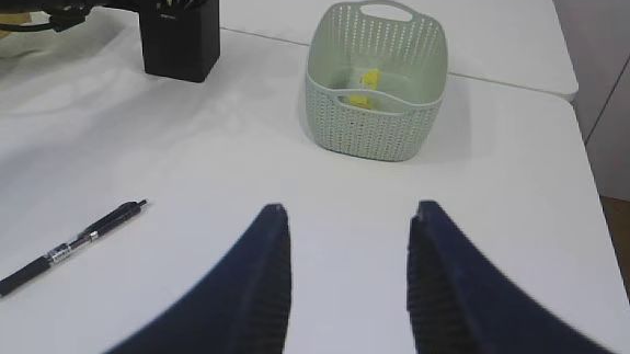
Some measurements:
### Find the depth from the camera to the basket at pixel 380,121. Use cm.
55.1 centimetres

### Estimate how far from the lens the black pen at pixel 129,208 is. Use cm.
49.7 centimetres

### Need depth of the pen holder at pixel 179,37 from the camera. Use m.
0.637 metres

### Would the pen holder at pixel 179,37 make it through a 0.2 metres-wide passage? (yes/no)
yes

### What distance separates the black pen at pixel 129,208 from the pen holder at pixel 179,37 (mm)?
224 millimetres

